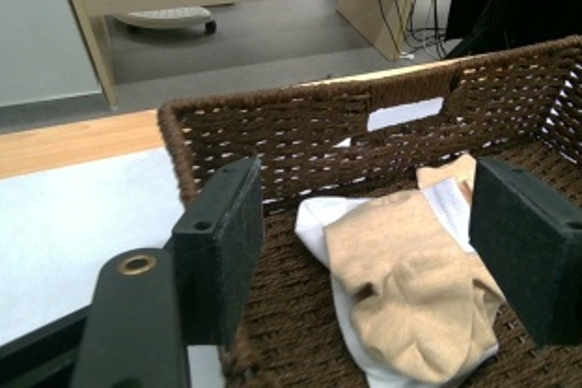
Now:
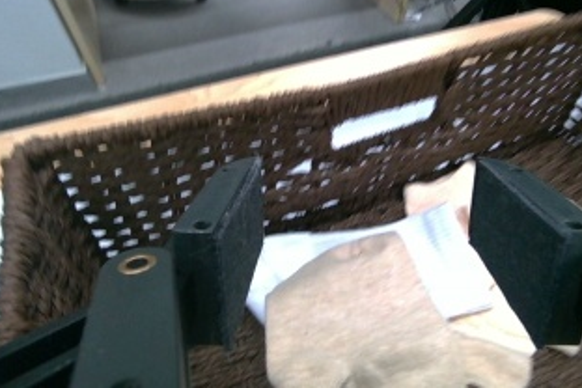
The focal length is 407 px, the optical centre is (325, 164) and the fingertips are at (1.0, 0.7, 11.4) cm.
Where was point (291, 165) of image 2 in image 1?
[337, 140]
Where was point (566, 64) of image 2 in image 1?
[540, 80]
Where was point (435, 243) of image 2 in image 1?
[443, 207]
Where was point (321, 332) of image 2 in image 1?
[368, 247]
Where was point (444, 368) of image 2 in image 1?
[457, 267]
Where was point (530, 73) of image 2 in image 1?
[514, 84]
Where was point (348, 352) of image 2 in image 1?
[388, 257]
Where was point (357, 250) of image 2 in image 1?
[387, 201]
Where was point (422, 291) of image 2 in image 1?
[438, 225]
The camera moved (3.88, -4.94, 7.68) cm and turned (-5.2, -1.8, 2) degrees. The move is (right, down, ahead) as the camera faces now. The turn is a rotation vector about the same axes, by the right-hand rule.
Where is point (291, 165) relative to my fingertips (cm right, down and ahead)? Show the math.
Same point in image 1: (337, 140)
Lens distortion: small
Without the rotation = (337, 140) rotated by (5.2, 1.8, -2) degrees = (348, 102)
Shift in y = 102 - 165 = -63 px
Pixels from centre = 102 - 164 = -62 px
Depth = (focal length * move down - pixels from centre * move ahead) / shift = (407 * (-4.94) - (-62) * 7.68) / (-63) = (-2010.58 - (-476.16)) / (-63) = -1534.42 / (-63) = 24.4 cm
Right of the camera = (x - centre x) * depth / focal length = (291 - 325) * 24.4 / 407 = -2.0 cm
Down from the camera = (y - centre y) * depth / focal length = (165 - 164) * 24.4 / 407 = 0.1 cm
From the fingertips = (right, down, depth) - fingertips = (-2.0, 0.1, 24.4) - (1.0, 0.7, 11.4) = (-3.0, -0.6, 13.0) cm
Would closing now pinch that exact spot? no
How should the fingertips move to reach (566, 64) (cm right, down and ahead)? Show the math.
Same point in image 1: (540, 80)
Lens distortion: small
Without the rotation = (540, 80) rotated by (5.2, 1.8, -2) degrees = (558, 31)
Shift in y = 31 - 64 = -33 px
Pixels from centre = 31 - 164 = -133 px
Depth = (focal length * move down - pixels from centre * move ahead) / shift = (407 * (-4.94) - (-133) * 7.68) / (-33) = (-2010.58 - (-1021.44)) / (-33) = -989.14 / (-33) = 30.0 cm
Right of the camera ~ 18.0 cm
Down from the camera ~ -7.5 cm
From the fingertips = (right, down, depth) - fingertips = (18.0, -7.5, 30.0) - (1.0, 0.7, 11.4) = (17.0, -8.2, 18.6) cm
Would closing now pinch that exact spot? no
